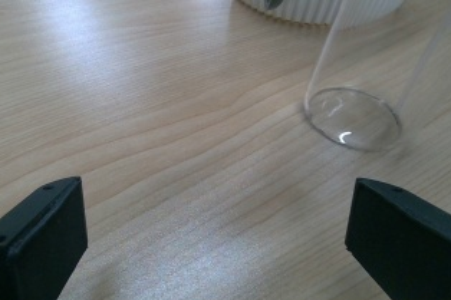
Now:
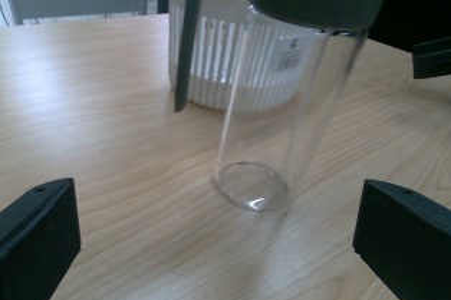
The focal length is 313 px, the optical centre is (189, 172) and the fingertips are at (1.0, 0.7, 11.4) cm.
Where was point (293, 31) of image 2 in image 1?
out of view
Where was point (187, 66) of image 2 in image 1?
out of view
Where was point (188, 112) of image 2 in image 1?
[259, 27]
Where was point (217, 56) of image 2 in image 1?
out of view
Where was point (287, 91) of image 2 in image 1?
out of view
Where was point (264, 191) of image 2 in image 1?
[370, 125]
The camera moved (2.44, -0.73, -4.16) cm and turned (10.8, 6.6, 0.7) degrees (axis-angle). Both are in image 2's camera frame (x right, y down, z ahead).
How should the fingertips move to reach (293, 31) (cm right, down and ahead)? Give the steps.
Match in image 1: out of view, so can't triangulate
Depth by eye ~ 13.5 cm
Right of the camera = (x - centre x) * depth / focal length = (293 - 189) * 13.5 / 313 = 4.5 cm
Down from the camera = (y - centre y) * depth / focal length = (31 - 172) * 13.5 / 313 = -6.1 cm
Offset = (right, down, depth) - fingertips = (4.5, -6.1, 13.5) - (1.0, 0.7, 11.4) = (3.5, -6.8, 2.1) cm
Between the fingers? no
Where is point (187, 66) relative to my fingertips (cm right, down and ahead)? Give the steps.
Match in image 1: out of view, so can't triangulate
Depth by eye ~ 16.1 cm
Right of the camera = (x - centre x) * depth / focal length = (187 - 189) * 16.1 / 313 = -0.1 cm
Down from the camera = (y - centre y) * depth / focal length = (66 - 172) * 16.1 / 313 = -5.5 cm
Offset = (right, down, depth) - fingertips = (-0.1, -5.5, 16.1) - (1.0, 0.7, 11.4) = (-1.1, -6.2, 4.7) cm
Between the fingers? no
